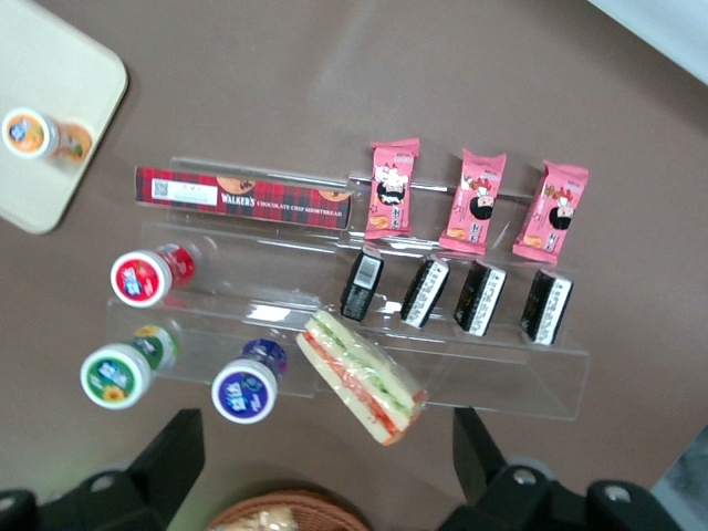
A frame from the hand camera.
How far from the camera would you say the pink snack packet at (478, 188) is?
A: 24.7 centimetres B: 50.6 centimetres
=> B: 50.6 centimetres
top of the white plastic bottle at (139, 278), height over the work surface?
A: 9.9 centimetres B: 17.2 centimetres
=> B: 17.2 centimetres
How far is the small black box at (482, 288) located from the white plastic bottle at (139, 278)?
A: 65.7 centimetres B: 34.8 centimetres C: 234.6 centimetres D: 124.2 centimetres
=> B: 34.8 centimetres
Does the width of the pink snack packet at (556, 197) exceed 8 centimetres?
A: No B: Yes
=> A: No
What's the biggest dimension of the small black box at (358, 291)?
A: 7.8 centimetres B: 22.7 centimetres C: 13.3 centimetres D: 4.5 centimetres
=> A: 7.8 centimetres
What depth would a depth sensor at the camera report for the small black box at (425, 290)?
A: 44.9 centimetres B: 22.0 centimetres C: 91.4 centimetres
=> A: 44.9 centimetres
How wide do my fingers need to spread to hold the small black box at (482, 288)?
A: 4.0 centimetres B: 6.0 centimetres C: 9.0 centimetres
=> A: 4.0 centimetres
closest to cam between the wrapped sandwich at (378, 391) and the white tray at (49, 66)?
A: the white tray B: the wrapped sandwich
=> B: the wrapped sandwich
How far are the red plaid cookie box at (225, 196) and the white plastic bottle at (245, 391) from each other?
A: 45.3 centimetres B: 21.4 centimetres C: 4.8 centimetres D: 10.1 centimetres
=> B: 21.4 centimetres
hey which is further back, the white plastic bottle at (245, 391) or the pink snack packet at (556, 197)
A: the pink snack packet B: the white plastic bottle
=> A: the pink snack packet
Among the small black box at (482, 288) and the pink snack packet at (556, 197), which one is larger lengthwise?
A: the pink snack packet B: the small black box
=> A: the pink snack packet
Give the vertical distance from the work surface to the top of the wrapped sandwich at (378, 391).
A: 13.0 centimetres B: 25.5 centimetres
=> B: 25.5 centimetres
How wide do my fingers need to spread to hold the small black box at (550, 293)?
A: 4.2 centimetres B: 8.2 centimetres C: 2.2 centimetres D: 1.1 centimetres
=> A: 4.2 centimetres
